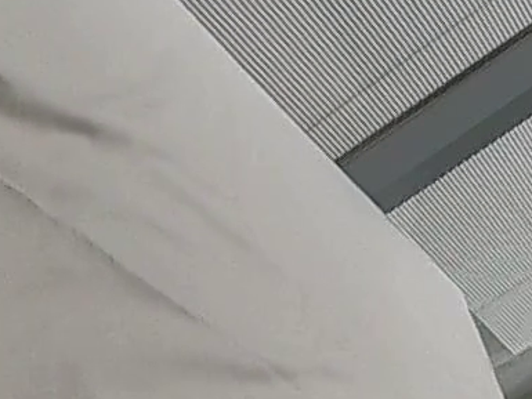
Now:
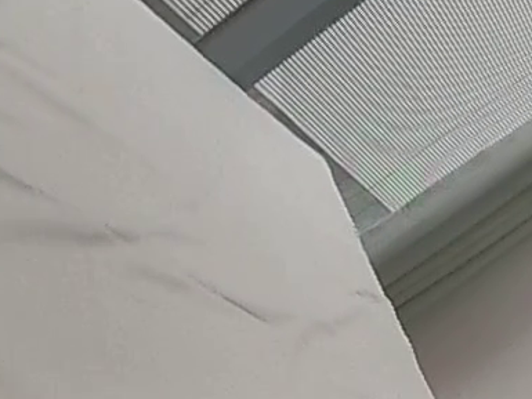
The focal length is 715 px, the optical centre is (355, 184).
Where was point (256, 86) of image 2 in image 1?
[392, 215]
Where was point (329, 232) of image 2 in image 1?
[470, 371]
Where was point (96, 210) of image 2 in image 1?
[255, 344]
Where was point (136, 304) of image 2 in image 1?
out of view
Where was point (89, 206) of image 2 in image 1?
[248, 339]
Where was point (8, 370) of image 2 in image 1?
out of view
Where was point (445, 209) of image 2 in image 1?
out of view
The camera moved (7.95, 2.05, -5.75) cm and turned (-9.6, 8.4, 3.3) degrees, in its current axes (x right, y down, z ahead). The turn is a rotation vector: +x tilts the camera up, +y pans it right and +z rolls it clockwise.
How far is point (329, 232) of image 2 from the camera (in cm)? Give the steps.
Same point in image 1: (470, 371)
Lens distortion: small
With the camera's turn undone = (470, 371) rotated by (9.6, -8.4, -3.3) degrees = (369, 242)
Disparity in x = 369 − 329 = 40 px
Pixels from centre = 369 − 355 = 14 px
Depth = (focal length × move right − pixels from centre × move ahead) ÷ disparity = (715 × 7.95 − 14 × (-5.75)) ÷ 40 = (5684.25 − (-80.5)) ÷ 40 = 5764.75 ÷ 40 = 144.1 cm
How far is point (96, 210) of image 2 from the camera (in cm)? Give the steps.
Same point in image 1: (255, 344)
Lens distortion: too large to triangulate
Estimated depth ≈ 68.4 cm
